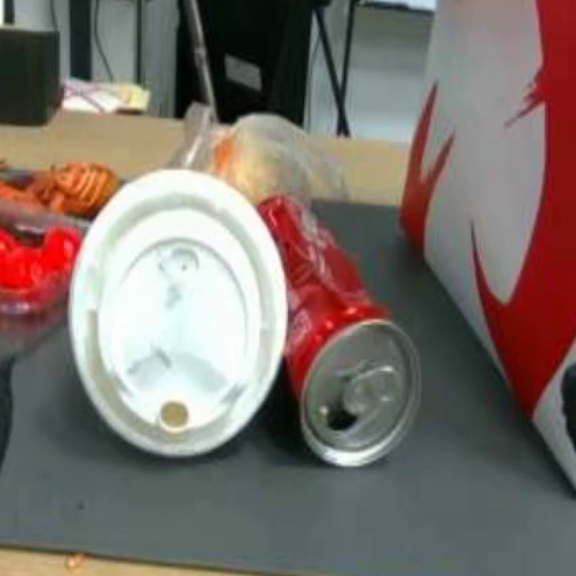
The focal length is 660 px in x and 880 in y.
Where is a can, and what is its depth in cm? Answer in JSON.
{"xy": [351, 357], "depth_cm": 27.1}
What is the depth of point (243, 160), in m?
0.49
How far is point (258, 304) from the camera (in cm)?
27.0
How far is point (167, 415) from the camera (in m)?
0.27
